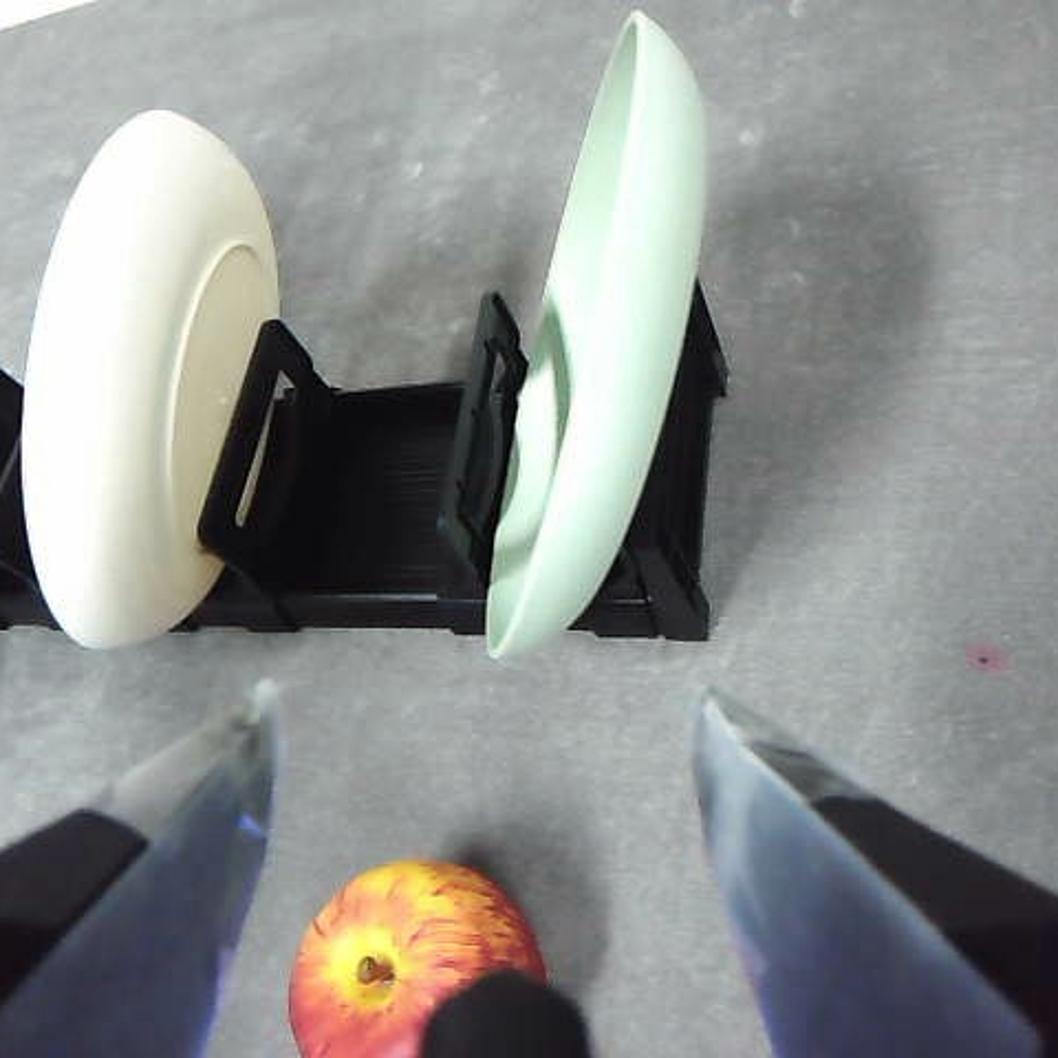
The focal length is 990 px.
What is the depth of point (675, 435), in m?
0.326
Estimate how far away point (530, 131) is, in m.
0.526
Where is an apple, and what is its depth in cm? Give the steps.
Position in the image: (408, 970)
Edge pixels: (290, 1021), (505, 896)
Apparent size = sqrt((505 - 290)^2 + (1021 - 896)^2) = 249 px
True size ≈ 7.1 cm
Distance = focal length * true size / apparent size = 990 * 7.1 / 249 = 28.2 cm
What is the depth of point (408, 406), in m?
0.450
